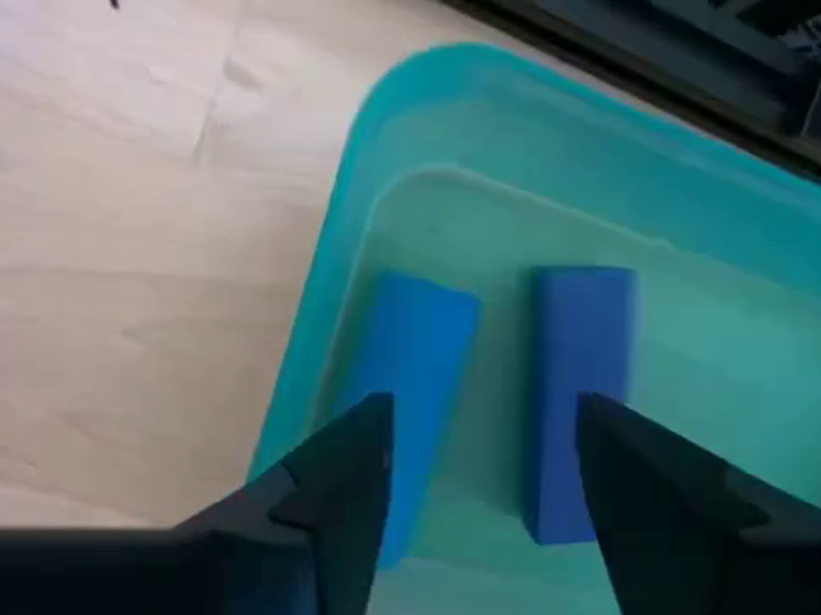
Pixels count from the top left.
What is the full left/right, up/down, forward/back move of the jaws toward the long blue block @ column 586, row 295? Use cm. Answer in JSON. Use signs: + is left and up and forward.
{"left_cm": -3.0, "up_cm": 0.9, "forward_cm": 4.5}
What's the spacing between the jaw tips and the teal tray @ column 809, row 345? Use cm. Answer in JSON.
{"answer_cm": 12.7}
